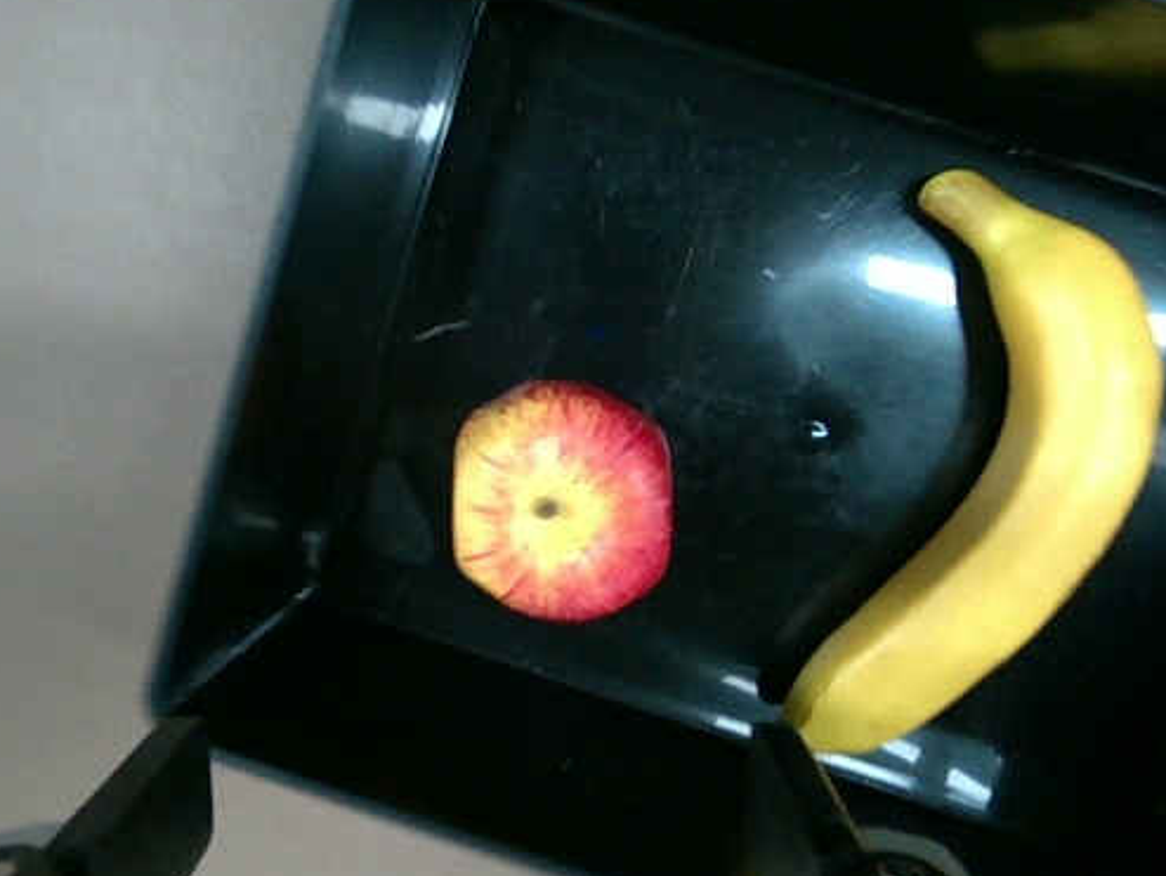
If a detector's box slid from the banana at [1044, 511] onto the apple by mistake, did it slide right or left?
Left

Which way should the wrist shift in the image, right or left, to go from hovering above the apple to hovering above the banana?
Right

